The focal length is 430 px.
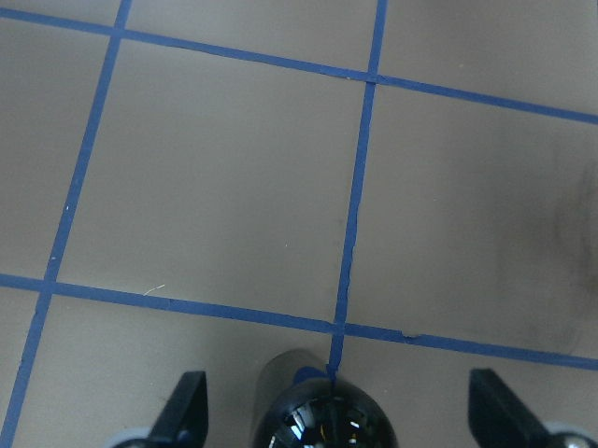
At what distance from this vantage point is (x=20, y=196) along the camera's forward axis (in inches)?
14.77

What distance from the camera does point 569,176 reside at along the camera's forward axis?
1.415 ft

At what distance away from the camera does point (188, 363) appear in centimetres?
35.9

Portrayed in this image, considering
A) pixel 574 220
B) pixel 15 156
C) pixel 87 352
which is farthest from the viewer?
pixel 574 220

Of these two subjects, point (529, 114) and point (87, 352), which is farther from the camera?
point (529, 114)

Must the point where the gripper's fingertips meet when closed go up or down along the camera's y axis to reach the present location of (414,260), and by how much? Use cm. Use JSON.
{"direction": "up", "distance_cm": 2.4}

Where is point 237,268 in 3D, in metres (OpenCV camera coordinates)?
(-0.057, 0.040, 0.380)

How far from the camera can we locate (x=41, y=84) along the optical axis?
39.9 centimetres

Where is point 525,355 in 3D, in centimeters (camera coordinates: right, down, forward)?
(20.0, 11.9, 38.7)

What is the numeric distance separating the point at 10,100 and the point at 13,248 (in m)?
0.14

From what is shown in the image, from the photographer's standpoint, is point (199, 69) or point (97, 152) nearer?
point (97, 152)

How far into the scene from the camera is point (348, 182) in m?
0.41

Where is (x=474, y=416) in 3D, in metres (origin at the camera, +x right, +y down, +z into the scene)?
(0.057, 0.065, 0.143)

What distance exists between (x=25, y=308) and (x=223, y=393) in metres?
0.18

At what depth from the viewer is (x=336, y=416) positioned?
0.683 feet

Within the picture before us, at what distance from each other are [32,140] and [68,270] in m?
0.12

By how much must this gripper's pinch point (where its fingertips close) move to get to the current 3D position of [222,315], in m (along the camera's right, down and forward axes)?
(-0.080, 0.020, 0.209)

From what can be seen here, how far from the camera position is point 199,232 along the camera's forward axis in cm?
38.3

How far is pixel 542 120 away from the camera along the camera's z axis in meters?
0.44

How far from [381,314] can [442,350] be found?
62 millimetres

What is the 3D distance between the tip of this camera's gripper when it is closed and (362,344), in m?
0.22

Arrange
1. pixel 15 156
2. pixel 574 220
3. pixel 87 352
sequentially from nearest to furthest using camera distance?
pixel 87 352
pixel 15 156
pixel 574 220

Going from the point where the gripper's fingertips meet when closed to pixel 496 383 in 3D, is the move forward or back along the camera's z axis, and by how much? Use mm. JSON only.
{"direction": "back", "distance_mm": 27}

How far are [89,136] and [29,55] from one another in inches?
4.00

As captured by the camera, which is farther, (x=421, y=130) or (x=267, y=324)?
(x=421, y=130)

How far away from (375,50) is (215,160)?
0.20m

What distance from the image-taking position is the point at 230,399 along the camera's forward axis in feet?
1.17
